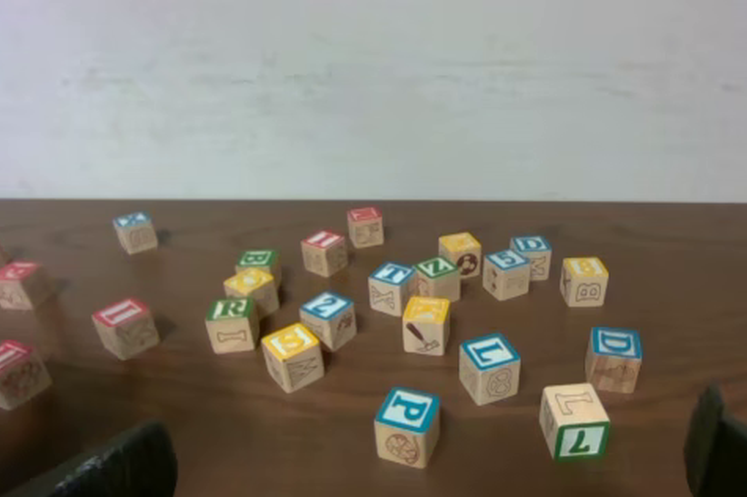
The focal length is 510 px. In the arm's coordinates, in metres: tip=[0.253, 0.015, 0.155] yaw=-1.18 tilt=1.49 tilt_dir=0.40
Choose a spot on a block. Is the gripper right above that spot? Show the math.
Block: pixel (406, 423)
Where the gripper would land: below the image
Error right in the image ≈ -0.019 m
Error up in the image ≈ 0.141 m
Image right, in the arm's axes = (cos(yaw), sin(yaw)) = (cos(-1.18), sin(-1.18)) = (0.381, -0.925)
Image up, in the arm's axes = (-sin(yaw), cos(yaw)) = (0.925, 0.381)
Move = error right · image right + error up · image up = -0.019 · (0.381, -0.925) + 0.141 · (0.925, 0.381) = (0.123, 0.071) m
Goal = tip + move = (0.253, 0.015) + (0.123, 0.071) = (0.376, 0.086) m
Length of the move = √(0.123² + 0.071²) = 0.142 m
Lined up (within 0.02 m)? 0.142 ≥ 0.02, so no
